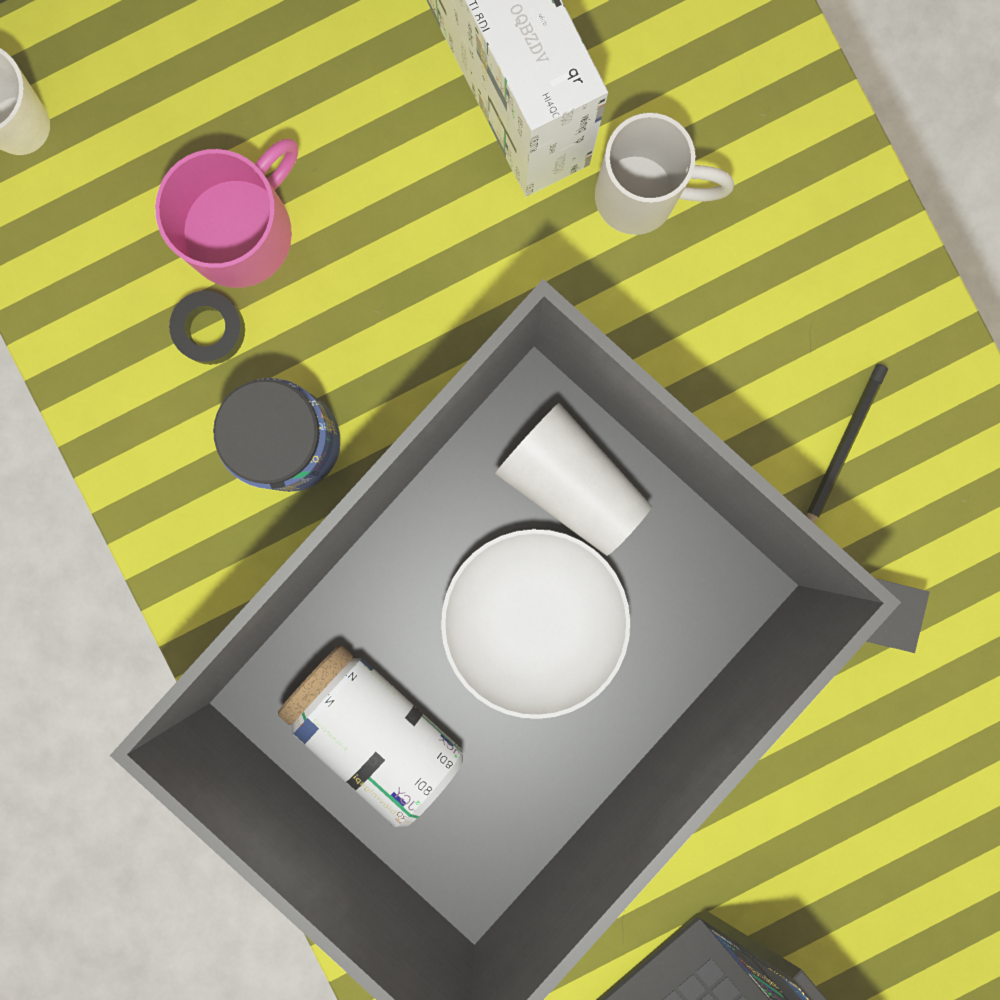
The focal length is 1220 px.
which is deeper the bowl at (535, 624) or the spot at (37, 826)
The spot at (37, 826)

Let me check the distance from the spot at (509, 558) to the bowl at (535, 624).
5.8 cm

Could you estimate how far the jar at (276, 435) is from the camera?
86.9 cm

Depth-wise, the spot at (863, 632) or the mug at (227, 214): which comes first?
The spot at (863, 632)

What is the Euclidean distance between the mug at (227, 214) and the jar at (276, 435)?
22.2 cm

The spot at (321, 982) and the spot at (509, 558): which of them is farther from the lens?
The spot at (321, 982)

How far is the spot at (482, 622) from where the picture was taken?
96.8 cm

